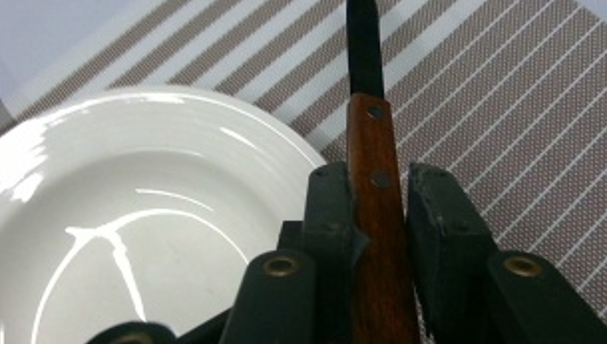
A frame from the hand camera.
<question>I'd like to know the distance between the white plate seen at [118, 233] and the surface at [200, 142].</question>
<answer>The actual distance between the white plate seen at [118, 233] and the surface at [200, 142] is close to 6.0 cm.</answer>
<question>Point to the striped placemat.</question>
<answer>[568, 134]</answer>
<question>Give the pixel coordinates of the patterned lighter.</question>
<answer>No patterned lighter in view, so I can't say.</answer>
